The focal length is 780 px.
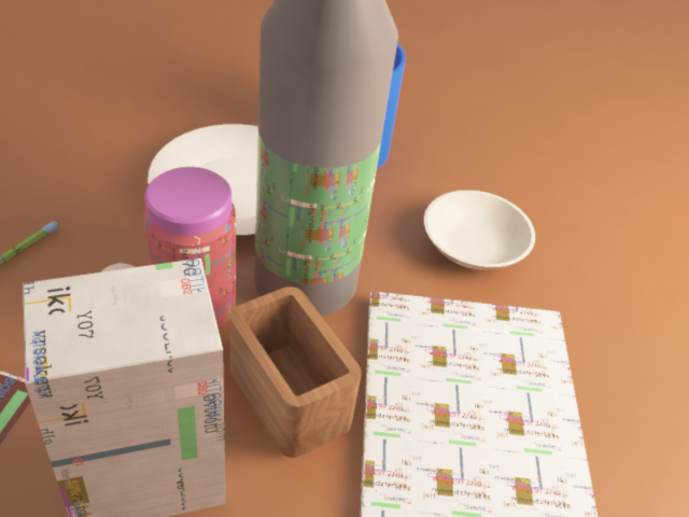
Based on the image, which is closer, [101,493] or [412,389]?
[101,493]

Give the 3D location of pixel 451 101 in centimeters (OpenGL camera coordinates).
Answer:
(11.8, 17.4, -87.1)

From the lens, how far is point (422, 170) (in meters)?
0.779

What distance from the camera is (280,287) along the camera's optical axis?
613 mm

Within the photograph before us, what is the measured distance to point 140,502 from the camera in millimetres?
478

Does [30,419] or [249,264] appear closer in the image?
[30,419]

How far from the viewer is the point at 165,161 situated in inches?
28.66

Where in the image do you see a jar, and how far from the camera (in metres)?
(195, 228), 0.524 metres

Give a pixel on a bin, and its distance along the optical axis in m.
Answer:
[300, 366], 0.592 m

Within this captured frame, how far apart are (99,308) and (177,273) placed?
0.047m

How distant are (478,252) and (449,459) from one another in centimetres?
21.9

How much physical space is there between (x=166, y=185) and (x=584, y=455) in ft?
1.142

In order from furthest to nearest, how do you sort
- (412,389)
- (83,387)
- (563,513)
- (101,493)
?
(412,389)
(563,513)
(101,493)
(83,387)

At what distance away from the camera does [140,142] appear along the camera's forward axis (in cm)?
76.7

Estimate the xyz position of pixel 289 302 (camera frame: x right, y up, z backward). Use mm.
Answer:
(-40, -32, -567)

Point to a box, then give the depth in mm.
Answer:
(128, 389), 394 mm

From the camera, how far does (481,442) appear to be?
552mm

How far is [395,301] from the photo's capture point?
2.092ft

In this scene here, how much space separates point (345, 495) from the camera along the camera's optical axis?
0.525m

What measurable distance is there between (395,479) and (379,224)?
0.865 feet
